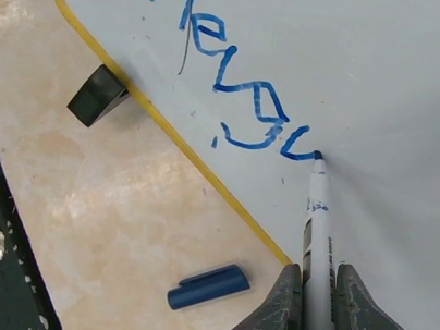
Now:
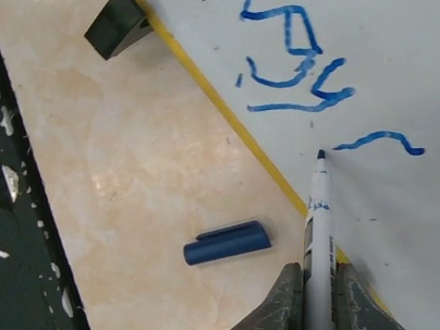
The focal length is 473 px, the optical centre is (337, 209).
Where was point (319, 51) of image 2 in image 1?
[286, 120]
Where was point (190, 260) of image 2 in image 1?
[173, 305]
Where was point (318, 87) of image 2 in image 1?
[287, 149]
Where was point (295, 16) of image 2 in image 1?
[263, 90]
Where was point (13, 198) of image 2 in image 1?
[0, 256]
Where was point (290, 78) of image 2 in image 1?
[261, 141]
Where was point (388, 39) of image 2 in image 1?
[346, 112]
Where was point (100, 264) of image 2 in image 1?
[87, 313]
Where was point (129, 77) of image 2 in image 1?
[108, 137]
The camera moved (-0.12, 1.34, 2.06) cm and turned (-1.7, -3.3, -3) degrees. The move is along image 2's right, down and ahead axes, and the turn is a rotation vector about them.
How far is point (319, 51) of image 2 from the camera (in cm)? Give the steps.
Same point in image 1: (286, 120)
Lens distortion: small
Without the rotation = (286, 120) rotated by (1.7, 3.3, 3) degrees = (318, 104)
Disparity in y = 104 − 51 = 53 px
Pixels from centre = 104 − 209 = -105 px
Depth = (focal length × move down − pixels from centre × move ahead) ÷ disparity = (473 × 1.34 − (-105) × 2.06) ÷ 53 = (633.82 − (-216.3)) ÷ 53 = 850.12 ÷ 53 = 16.0 cm
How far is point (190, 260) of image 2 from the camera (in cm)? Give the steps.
Same point in image 1: (173, 305)
Lens distortion: small
Without the rotation = (173, 305) rotated by (1.7, 3.3, 3) degrees = (199, 281)
Disparity in y = 281 − 260 = 21 px
Pixels from centre = 281 − 209 = 72 px
Depth = (focal length × move down − pixels from centre × move ahead) ÷ disparity = (473 × 1.34 − 72 × 2.06) ÷ 21 = (633.82 − 148.32) ÷ 21 = 485.5 ÷ 21 = 23.1 cm
